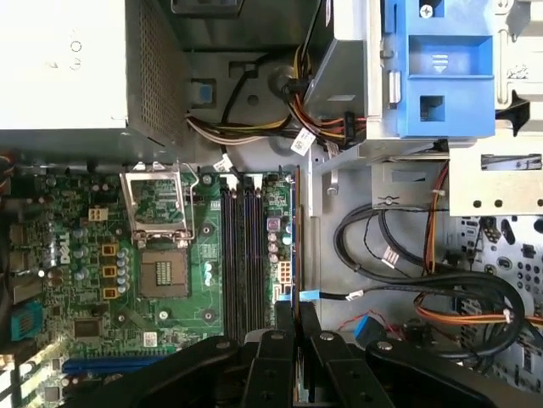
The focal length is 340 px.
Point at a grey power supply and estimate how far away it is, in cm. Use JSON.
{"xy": [59, 69], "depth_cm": 14.4}
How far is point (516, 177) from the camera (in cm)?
15.2
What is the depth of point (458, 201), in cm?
15.1
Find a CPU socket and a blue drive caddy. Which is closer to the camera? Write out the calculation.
CPU socket: at (162, 272), depth: about 28.8 cm
Blue drive caddy: at (437, 69), depth: about 14.5 cm
Compare the depths: 14.5 < 28.8
Answer: blue drive caddy
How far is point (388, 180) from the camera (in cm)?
25.3
